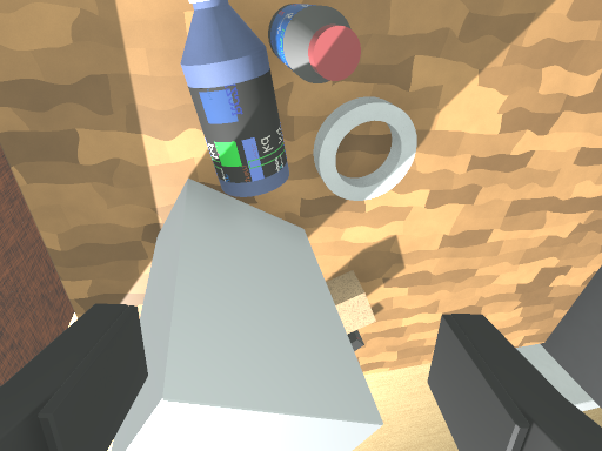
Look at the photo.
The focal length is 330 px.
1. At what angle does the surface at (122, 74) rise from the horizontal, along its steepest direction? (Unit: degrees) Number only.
0
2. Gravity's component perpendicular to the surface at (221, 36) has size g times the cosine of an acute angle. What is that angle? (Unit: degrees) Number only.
34
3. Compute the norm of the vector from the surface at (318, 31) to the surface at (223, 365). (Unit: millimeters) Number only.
207
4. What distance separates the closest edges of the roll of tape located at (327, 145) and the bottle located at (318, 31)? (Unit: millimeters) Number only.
57
